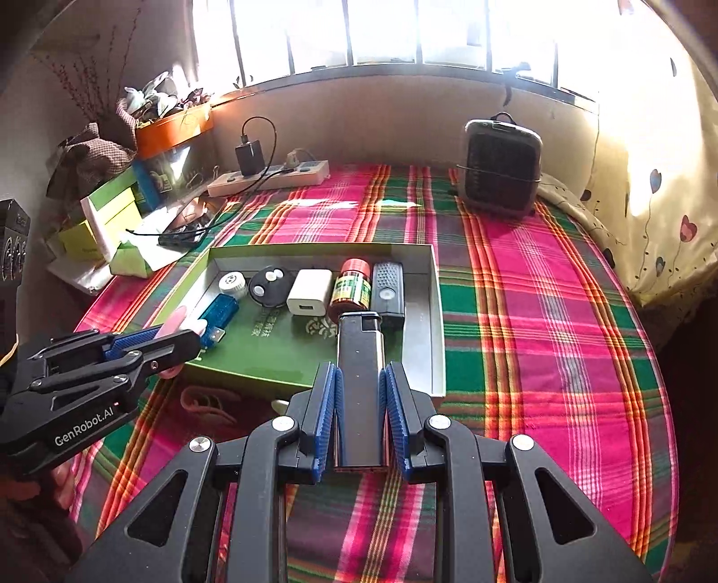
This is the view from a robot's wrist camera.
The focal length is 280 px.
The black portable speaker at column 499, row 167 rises 127 mm from the work surface.
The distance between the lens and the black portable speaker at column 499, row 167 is 297 mm.
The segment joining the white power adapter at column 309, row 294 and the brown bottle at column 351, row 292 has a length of 39 mm.
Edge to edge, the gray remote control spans 25 mm.
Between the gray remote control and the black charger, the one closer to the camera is the gray remote control.
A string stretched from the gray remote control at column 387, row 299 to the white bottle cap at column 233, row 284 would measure 148 mm.
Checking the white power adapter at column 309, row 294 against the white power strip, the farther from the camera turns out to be the white power strip.
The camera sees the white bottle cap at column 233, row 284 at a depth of 248 mm.
